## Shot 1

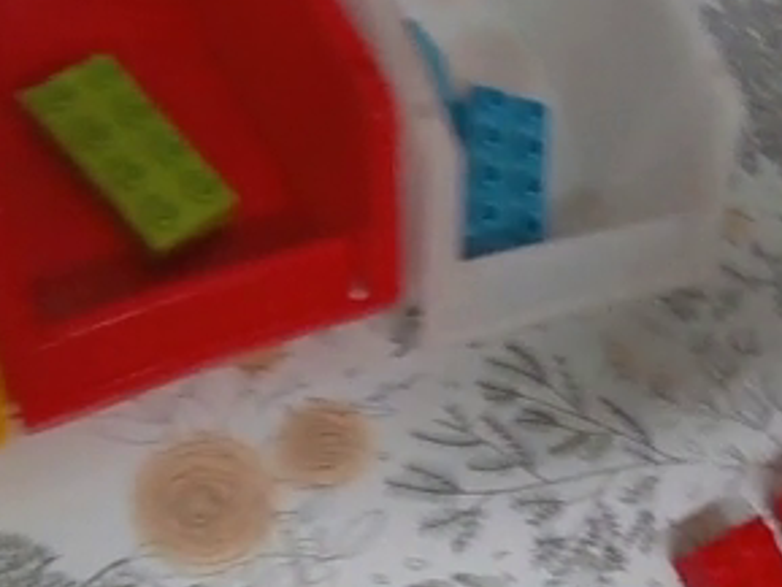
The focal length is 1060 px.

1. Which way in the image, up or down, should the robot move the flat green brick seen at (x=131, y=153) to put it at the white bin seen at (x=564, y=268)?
down
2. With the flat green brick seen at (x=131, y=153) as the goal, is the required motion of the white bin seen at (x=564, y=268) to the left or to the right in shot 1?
left
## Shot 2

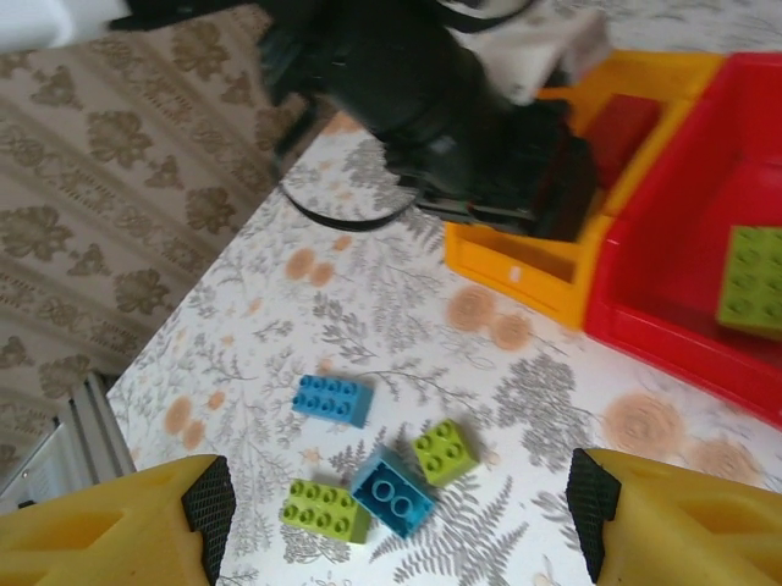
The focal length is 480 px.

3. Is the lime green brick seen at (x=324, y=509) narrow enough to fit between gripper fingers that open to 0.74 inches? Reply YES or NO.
NO
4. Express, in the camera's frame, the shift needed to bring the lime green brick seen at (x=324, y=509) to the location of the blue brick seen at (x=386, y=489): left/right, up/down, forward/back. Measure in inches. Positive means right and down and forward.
+1.7, -0.9, -0.8
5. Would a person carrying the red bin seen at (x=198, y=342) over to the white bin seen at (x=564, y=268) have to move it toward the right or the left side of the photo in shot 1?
right
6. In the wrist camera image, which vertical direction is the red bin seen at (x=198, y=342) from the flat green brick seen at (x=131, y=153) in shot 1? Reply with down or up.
down
